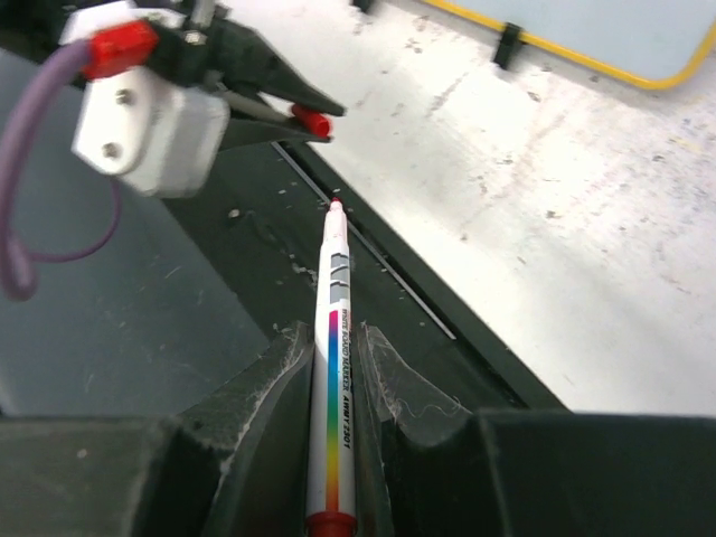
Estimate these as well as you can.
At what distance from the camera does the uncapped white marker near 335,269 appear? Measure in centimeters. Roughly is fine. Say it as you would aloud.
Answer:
Fifteen centimetres
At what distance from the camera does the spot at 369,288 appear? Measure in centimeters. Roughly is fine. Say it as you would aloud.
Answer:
Forty-four centimetres
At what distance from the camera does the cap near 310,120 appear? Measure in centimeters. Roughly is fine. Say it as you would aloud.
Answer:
Thirty centimetres
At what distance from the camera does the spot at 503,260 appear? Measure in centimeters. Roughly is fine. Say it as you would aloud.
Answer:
Forty centimetres
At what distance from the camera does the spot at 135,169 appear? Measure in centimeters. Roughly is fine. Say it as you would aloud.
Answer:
Seventeen centimetres
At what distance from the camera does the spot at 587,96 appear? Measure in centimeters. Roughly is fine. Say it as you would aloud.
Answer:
Thirty-eight centimetres
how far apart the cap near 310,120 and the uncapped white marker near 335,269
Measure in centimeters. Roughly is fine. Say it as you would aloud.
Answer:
Seventeen centimetres
